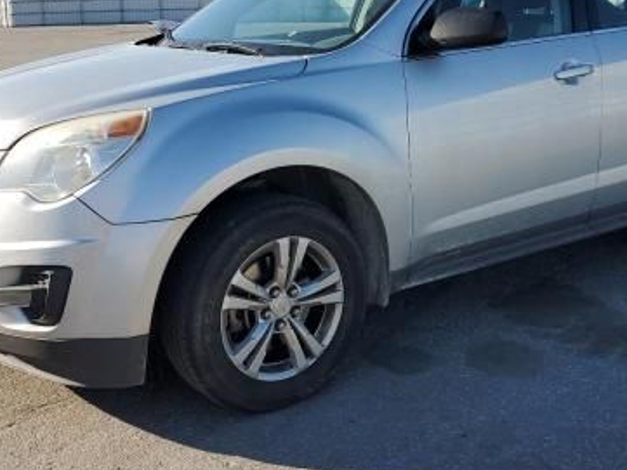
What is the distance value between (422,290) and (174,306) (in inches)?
75.5

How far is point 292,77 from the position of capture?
11.4ft

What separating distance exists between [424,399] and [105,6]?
47.6 meters

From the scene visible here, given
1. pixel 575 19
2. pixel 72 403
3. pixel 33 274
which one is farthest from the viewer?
pixel 575 19

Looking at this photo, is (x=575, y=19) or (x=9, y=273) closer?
(x=9, y=273)

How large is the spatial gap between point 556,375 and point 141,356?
1675mm

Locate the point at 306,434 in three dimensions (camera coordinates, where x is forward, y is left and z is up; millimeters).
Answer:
(3375, 23, -712)

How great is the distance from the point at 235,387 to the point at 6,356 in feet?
2.66

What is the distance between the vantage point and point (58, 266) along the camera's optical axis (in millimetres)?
3085

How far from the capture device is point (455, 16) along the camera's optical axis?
3.66 meters

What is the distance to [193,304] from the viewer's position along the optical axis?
3229 mm

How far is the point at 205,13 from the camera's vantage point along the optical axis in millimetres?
4783

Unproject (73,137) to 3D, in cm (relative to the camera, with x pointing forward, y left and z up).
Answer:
(316, 81, 33)

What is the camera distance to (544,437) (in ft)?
10.8

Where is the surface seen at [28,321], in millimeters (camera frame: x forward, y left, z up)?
(3181, 956, -289)

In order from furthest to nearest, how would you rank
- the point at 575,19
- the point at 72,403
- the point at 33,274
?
the point at 575,19
the point at 72,403
the point at 33,274

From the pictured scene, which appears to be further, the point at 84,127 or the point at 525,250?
the point at 525,250

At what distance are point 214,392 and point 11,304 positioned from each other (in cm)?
77

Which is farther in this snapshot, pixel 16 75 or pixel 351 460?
pixel 16 75

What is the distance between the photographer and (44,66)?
4157 mm

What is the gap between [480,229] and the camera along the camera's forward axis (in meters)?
4.05

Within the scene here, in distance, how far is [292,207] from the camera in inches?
134

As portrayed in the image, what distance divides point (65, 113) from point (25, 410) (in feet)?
3.85
